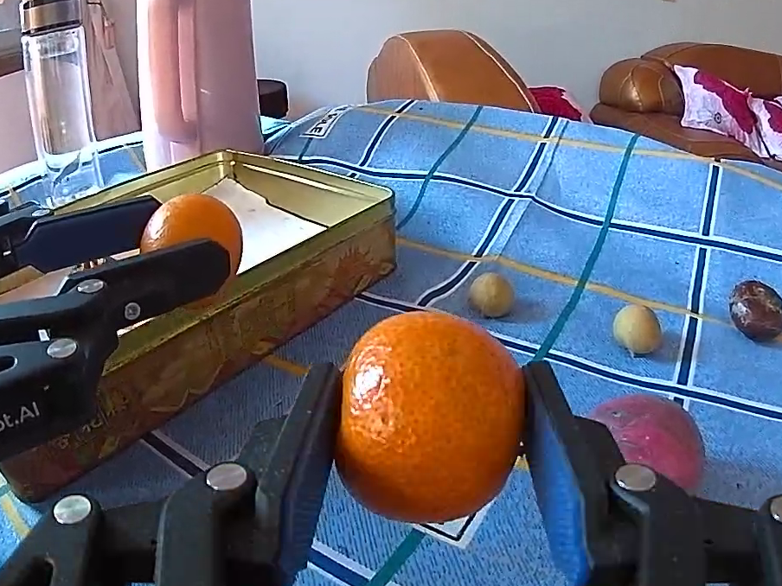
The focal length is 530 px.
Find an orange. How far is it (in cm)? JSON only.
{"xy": [431, 425], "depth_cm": 9.1}
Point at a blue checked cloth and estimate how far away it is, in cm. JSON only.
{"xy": [599, 218], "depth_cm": 39.6}
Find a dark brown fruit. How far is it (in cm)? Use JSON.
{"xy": [758, 312], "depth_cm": 26.9}
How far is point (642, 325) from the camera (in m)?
0.268
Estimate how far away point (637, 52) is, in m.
2.622
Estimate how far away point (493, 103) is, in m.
1.339
